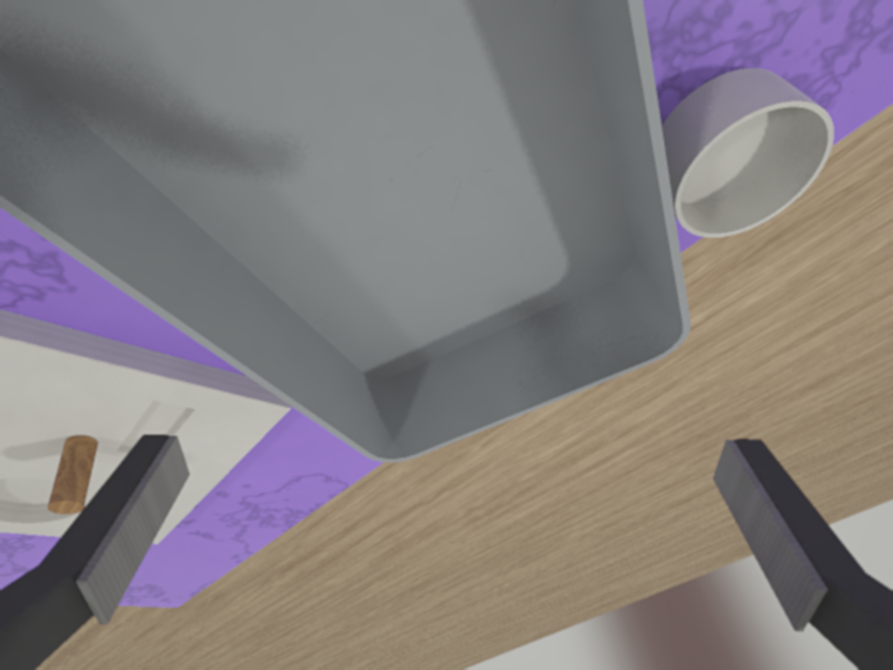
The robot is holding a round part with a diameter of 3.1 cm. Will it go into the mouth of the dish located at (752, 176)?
yes
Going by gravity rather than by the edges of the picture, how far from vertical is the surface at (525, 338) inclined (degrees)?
0
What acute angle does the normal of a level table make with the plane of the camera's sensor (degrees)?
39
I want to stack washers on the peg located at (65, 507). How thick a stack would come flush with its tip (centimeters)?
3.0
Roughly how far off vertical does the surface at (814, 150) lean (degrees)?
1
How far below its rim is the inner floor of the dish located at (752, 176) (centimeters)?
1.7
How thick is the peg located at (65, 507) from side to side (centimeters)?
1.2
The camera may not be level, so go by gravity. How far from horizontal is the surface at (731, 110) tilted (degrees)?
89
